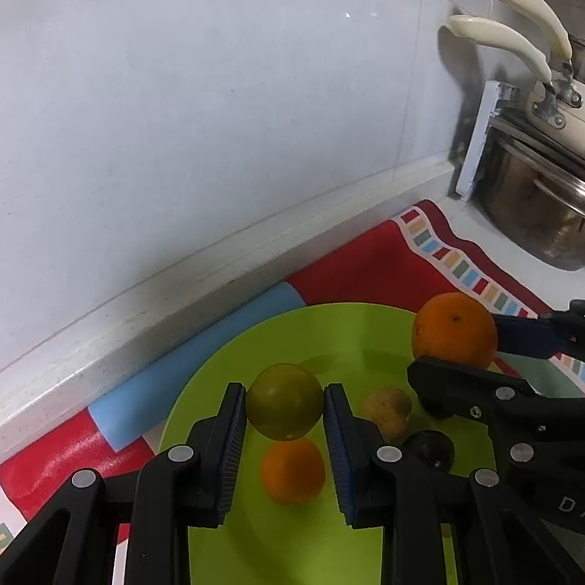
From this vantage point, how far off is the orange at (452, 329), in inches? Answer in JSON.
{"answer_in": 4.8}

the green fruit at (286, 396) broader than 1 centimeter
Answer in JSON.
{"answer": true}

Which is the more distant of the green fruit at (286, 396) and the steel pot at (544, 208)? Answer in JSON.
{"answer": "steel pot"}

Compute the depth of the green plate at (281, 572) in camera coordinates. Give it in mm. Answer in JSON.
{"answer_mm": 120}

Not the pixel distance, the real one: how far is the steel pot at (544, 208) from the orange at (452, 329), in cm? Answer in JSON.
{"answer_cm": 27.4}

